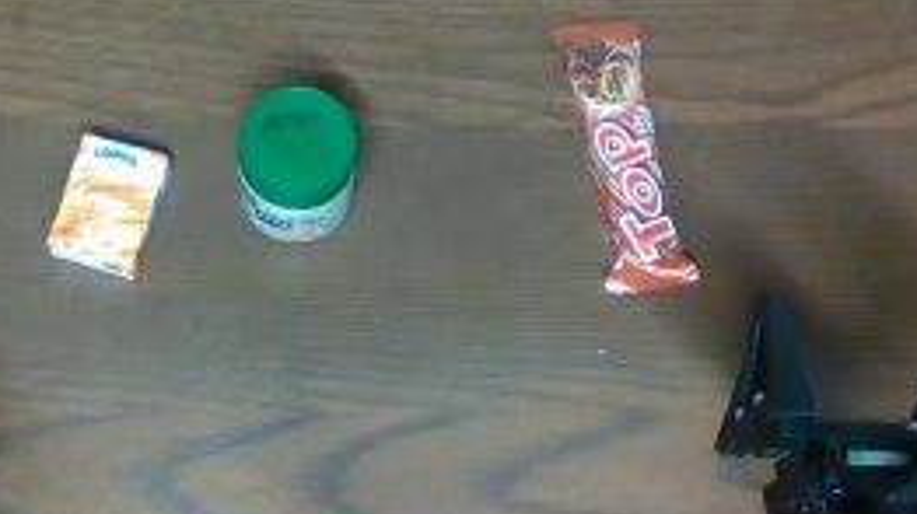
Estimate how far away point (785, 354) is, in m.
0.717
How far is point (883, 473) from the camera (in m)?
0.687
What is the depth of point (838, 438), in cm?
69.0
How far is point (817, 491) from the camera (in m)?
0.705
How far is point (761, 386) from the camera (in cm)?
74.9
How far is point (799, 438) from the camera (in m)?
0.704
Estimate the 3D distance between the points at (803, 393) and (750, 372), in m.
0.050
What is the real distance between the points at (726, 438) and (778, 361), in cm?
5.0
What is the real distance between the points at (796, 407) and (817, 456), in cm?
2.3
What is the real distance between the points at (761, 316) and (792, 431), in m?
0.074
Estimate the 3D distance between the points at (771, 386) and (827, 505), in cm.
6.7
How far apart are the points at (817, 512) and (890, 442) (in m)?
0.060
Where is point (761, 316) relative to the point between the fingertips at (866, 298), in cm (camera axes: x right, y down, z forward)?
-5.3, 0.8, -0.9
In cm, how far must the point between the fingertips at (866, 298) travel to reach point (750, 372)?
6.9
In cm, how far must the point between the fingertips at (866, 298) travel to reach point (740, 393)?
7.9
